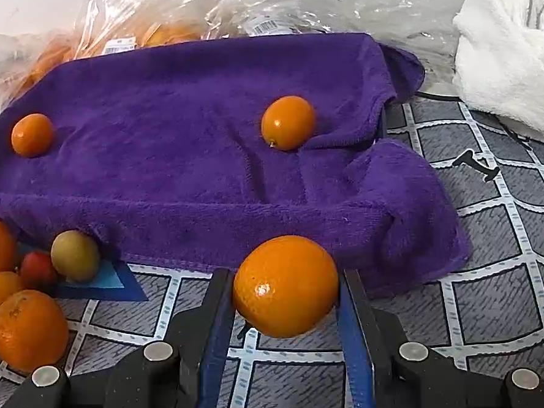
Operator: If the camera pans steadily, which direction, right or left, makes the yellow-green fruit at x=75, y=258 drop out of view soonest?
Robot: right
Operator: To nest the yellow-green fruit at x=75, y=258 onto the orange at x=286, y=285, which horizontal direction must the yellow-green fruit at x=75, y=258 move as the camera sees it: left or right?
Robot: right
Operator: If the yellow-green fruit at x=75, y=258 gets picked up only if it is not farther from the camera than the orange at x=286, y=285, does the yellow-green fruit at x=75, y=258 get picked up?
Robot: no
Operator: If a flash went off at the camera, which object would its light reach first, the orange at x=286, y=285 or the yellow-green fruit at x=75, y=258?
Robot: the orange
